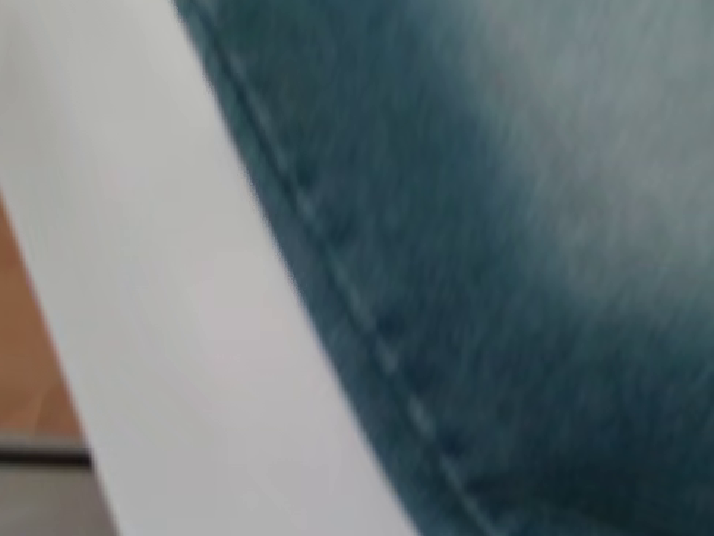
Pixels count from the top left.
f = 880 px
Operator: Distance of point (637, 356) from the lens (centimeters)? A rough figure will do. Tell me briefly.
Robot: The camera sees point (637, 356) at a depth of 20 cm.
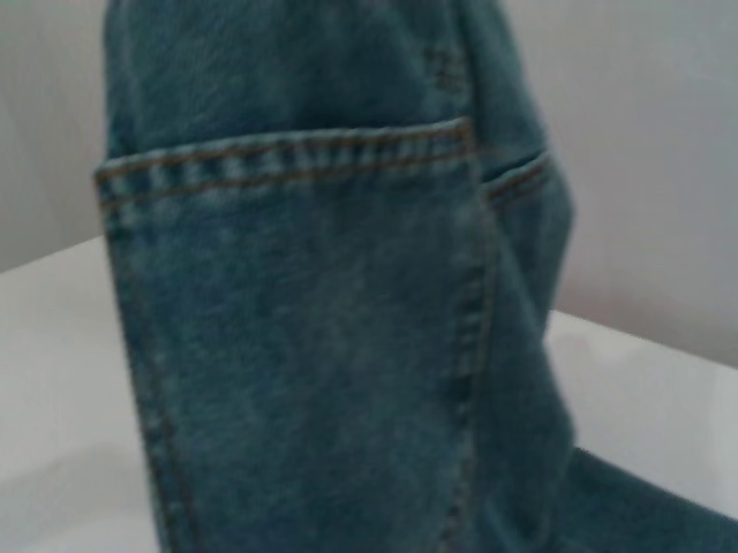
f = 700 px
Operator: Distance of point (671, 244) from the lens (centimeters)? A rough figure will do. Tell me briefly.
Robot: The camera sees point (671, 244) at a depth of 39 cm.
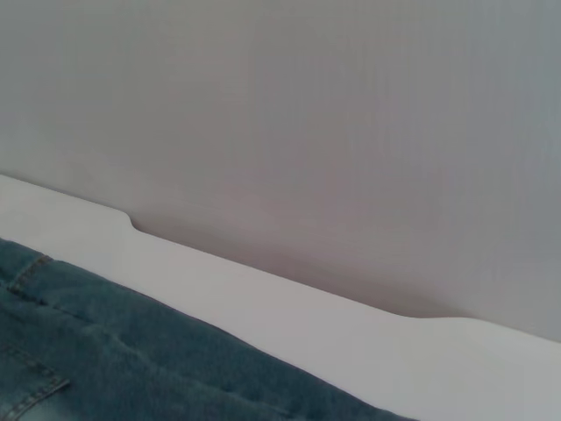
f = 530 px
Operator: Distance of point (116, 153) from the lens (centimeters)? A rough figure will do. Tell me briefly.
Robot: The camera sees point (116, 153) at a depth of 56 cm.
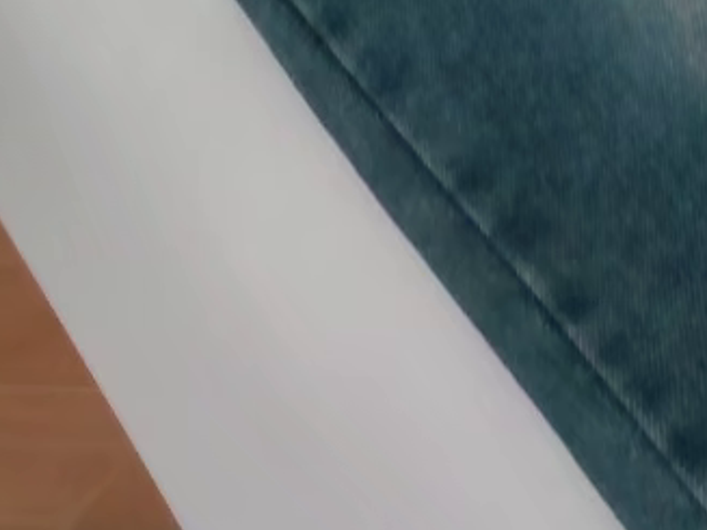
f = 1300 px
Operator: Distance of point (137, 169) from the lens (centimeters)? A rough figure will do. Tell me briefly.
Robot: The camera sees point (137, 169) at a depth of 31 cm.
